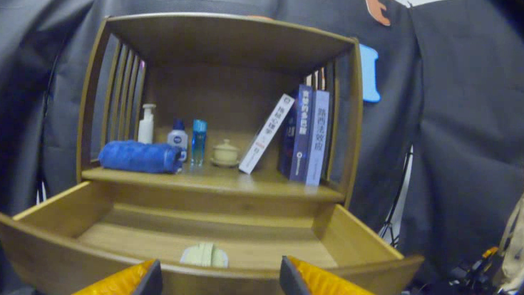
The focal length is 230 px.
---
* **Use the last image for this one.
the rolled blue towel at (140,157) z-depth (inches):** 16.9
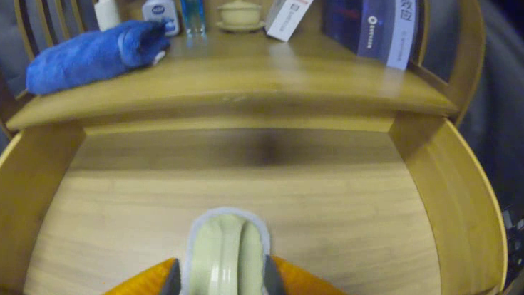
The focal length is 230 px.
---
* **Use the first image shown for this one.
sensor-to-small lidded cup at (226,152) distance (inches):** 25.7
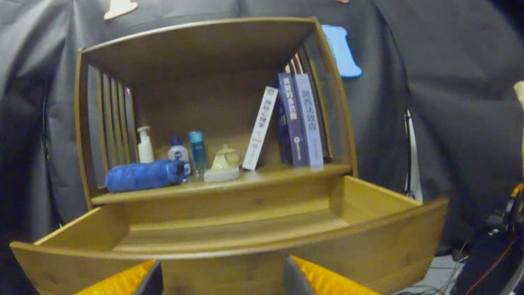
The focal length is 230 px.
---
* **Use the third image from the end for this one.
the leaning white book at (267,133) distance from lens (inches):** 23.8
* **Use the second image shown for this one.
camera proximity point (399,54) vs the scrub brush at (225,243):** scrub brush at (225,243)
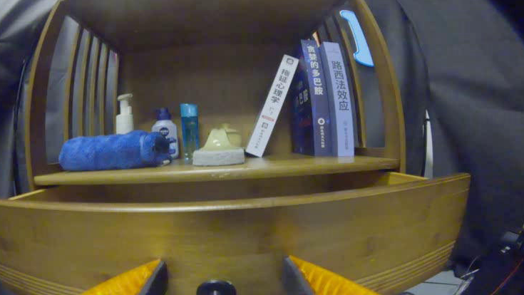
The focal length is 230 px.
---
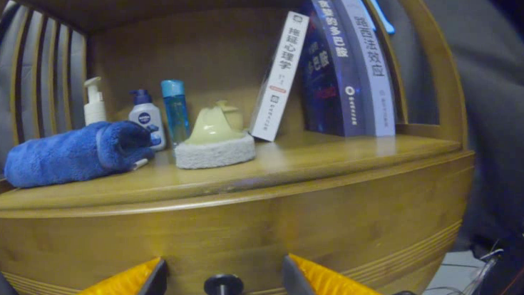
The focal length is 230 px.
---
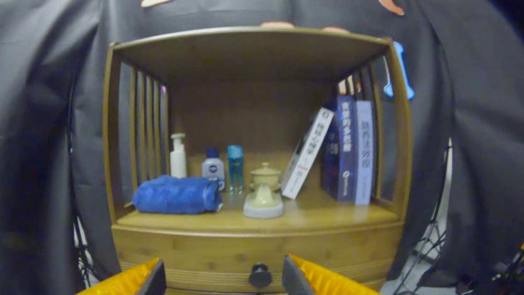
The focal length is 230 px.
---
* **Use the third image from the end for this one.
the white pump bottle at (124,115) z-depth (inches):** 19.2
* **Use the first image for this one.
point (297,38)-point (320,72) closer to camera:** point (297,38)
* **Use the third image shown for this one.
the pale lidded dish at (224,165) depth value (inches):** 18.6
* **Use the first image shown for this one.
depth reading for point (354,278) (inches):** 6.9
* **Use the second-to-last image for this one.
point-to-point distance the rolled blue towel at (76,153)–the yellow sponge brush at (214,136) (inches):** 5.5
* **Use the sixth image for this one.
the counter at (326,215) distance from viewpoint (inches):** 16.5
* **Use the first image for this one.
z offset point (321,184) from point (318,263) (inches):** 6.6
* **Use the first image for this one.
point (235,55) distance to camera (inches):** 25.0
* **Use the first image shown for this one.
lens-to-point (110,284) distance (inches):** 3.2
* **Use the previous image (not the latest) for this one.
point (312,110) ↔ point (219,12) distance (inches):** 13.9
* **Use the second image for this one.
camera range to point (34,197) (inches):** 7.0
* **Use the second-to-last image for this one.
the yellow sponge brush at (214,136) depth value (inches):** 7.8
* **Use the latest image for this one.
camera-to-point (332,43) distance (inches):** 16.2
